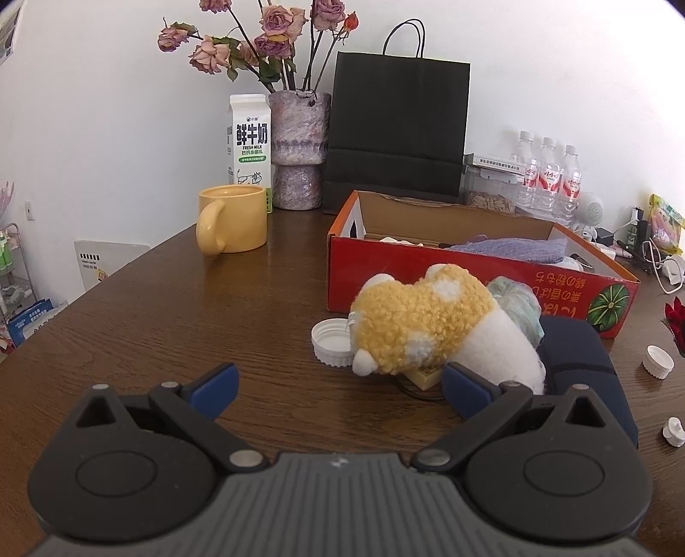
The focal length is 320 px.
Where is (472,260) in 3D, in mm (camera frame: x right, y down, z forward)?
(107, -21, 242)

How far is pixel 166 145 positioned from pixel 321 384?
80.4 cm

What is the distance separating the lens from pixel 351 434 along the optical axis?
169mm

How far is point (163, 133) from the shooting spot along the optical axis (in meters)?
0.691

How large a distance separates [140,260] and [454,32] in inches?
29.56

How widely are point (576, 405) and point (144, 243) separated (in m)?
1.038

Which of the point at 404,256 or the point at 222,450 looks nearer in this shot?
the point at 222,450

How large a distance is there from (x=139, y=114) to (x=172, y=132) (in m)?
0.146

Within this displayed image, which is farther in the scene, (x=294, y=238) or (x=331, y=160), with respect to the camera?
(x=331, y=160)

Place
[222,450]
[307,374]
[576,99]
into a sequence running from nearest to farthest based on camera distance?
[222,450]
[307,374]
[576,99]

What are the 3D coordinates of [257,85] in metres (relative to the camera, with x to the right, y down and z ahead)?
(-0.192, -0.464, 0.619)

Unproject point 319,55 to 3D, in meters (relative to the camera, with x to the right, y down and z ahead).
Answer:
(-0.045, -0.504, 0.566)

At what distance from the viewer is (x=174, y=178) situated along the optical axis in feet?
2.435

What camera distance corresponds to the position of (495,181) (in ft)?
1.765

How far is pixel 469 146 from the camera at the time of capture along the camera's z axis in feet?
2.023

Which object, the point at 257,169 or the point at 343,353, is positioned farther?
the point at 257,169

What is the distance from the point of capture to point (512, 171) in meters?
0.465

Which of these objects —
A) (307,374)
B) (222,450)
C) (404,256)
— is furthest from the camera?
(404,256)

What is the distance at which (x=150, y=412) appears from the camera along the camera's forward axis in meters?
0.078

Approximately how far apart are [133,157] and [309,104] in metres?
0.580

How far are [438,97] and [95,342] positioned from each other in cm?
61.9

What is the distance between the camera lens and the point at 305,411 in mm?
183

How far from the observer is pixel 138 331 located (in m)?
0.237
